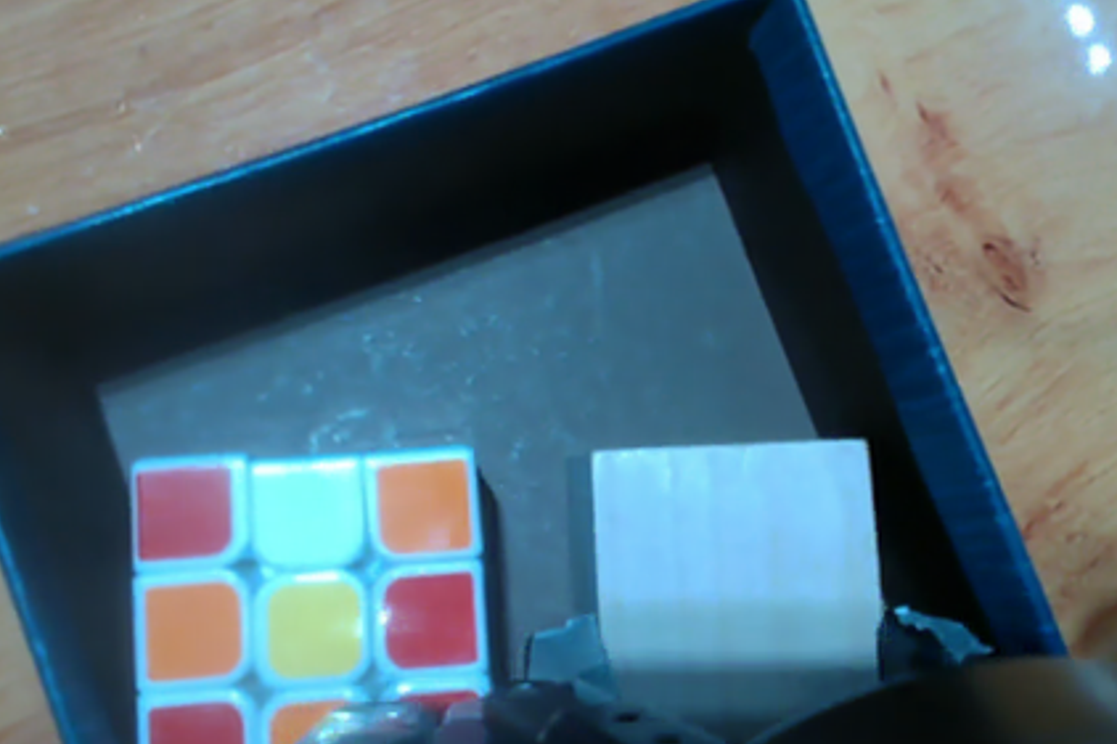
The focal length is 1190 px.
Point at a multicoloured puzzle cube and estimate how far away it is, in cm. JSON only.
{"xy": [305, 557], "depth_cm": 19.4}
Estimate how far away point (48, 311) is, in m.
0.22
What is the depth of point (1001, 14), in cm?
27.9
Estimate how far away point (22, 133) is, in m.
0.26
